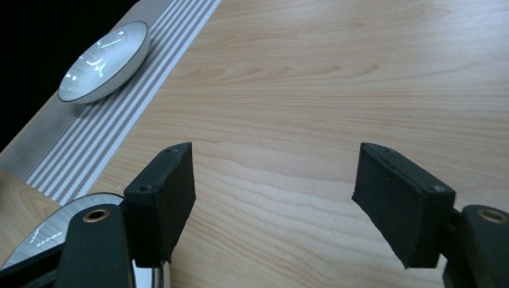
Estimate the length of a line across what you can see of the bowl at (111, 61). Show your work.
Actual size: about 17.5 cm
Edges: (63, 101), (148, 30)
Apparent size = sqrt((148 - 63)^2 + (101 - 30)^2) = 111 px
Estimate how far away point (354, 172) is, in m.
0.179
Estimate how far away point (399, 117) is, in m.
0.187
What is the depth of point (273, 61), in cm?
28.1
